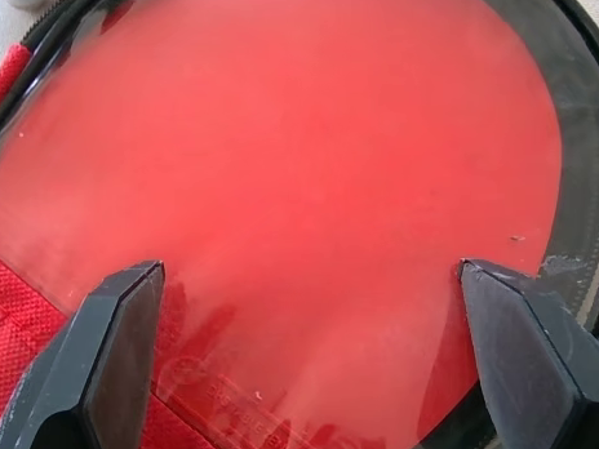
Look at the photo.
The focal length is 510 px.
### Checking: how far is the surface at (251, 152) from the surface at (72, 172), in inches? Return JSON.
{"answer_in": 2.0}

### Is the separation between the surface at (247, 290) and the camera under 9 inches? Return JSON.
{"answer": true}

### From this vantage point, how far off is the surface at (495, 230), in inches? Return JSON.
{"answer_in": 5.1}

### Where along the depth axis is the surface at (251, 152), counting from the camera, in inches? Return JSON.
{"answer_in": 5.4}

### Answer this for the image: the surface at (477, 385) closer to the camera than the surface at (310, 132)? Return JSON.
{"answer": true}

### If I drew a straight line from the surface at (477, 385) to the surface at (247, 290), how long would it be, in inches? Return JSON.
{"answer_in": 2.2}

### How far is the surface at (93, 138) from where the picture was taken, in inches? Return JSON.
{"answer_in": 5.6}

